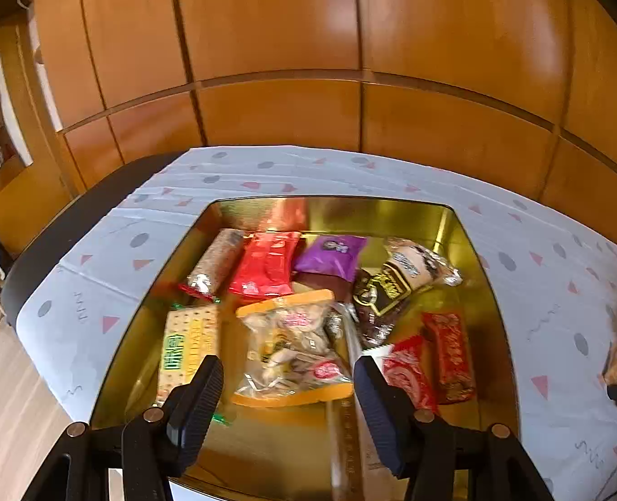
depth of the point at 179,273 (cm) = 24.8
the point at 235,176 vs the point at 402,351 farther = point at 235,176
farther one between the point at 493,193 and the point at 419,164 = point at 419,164
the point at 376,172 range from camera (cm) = 43.7
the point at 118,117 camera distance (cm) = 63.5
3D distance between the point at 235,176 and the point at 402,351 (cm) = 39.0
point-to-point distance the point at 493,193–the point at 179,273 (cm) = 49.3
